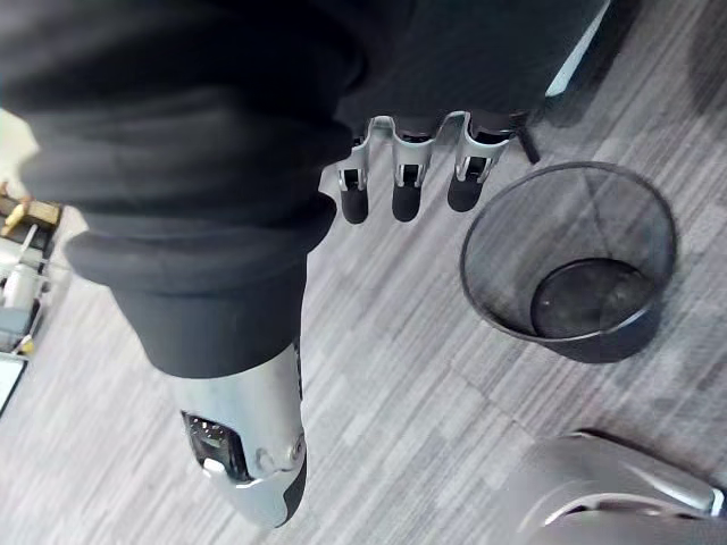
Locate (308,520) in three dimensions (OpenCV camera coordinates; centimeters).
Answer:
(-9.6, 49.4, 71.1)

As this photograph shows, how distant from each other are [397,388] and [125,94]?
69.0 cm

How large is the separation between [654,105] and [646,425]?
51.1 cm

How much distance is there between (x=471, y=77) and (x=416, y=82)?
1.8 cm

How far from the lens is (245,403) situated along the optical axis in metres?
0.075

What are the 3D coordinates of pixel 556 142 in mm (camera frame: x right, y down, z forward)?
(380, -268, 644)

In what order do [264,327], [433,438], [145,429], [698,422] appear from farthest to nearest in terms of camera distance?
[145,429], [433,438], [698,422], [264,327]

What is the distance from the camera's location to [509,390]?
1.816 ft

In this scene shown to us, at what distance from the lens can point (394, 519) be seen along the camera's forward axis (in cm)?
59.6

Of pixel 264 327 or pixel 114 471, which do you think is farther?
pixel 114 471

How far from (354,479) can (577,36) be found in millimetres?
737

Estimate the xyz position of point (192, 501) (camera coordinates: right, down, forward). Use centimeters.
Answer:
(-45.1, 60.5, 94.8)

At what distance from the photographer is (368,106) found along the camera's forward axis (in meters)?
0.079

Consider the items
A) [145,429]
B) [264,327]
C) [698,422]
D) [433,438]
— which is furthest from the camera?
[145,429]

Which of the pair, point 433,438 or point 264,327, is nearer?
point 264,327

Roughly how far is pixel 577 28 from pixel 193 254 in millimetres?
117

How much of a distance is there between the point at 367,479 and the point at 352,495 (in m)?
0.047

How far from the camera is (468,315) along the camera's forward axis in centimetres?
64.1

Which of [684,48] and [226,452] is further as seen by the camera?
[684,48]

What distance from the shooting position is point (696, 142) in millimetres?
506

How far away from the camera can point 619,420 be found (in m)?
0.457

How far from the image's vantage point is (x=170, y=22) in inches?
1.84

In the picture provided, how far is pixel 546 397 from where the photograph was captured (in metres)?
0.519
